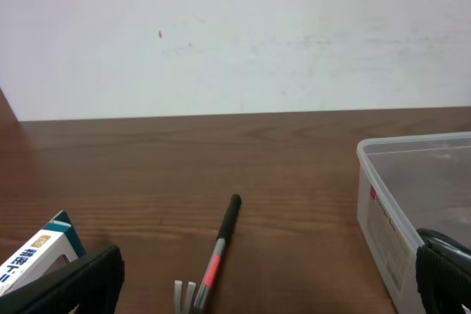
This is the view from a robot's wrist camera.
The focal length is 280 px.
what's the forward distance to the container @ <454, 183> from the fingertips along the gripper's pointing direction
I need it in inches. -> 9.2 inches.
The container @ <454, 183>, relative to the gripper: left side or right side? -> Confirmed: right.
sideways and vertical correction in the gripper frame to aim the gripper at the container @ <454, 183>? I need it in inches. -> It's 8.8 inches to the right and 4.5 inches down in the gripper's frame.
